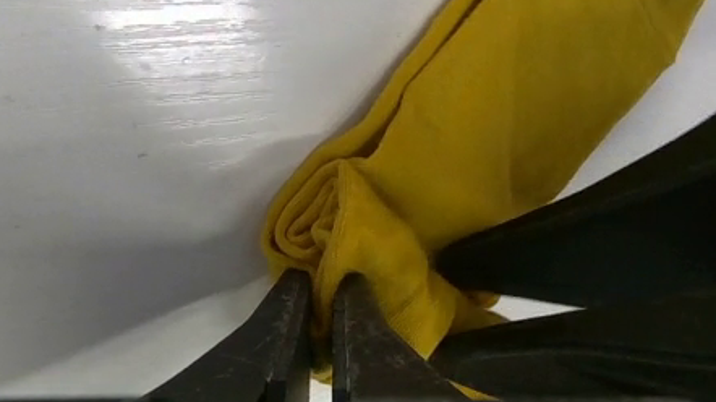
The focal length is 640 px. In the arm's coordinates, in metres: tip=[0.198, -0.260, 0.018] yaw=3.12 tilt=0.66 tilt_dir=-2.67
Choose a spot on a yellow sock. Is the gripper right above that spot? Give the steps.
Yellow sock: pixel (545, 47)
Spot straight below the gripper: (289, 249)
Offset right in the image ≈ 0.072 m
Offset up in the image ≈ 0.041 m
Image right, in the arm's axes = (cos(yaw), sin(yaw)) = (cos(3.12), sin(3.12)) = (-1.000, 0.022)
Image up, in the arm's axes = (-sin(yaw), cos(yaw)) = (-0.022, -1.000)
Move = offset right × image right + offset up × image up = 0.072 × (-1.000, 0.022) + 0.041 × (-0.022, -1.000) = (-0.073, -0.039) m
Target = tip + move = (0.198, -0.260) + (-0.073, -0.039) = (0.125, -0.299) m
Distance to move = √((-0.073)² + (-0.039)²) = 0.083 m
Lined up (within 0.02 m)? 0.083 ≥ 0.02, so no
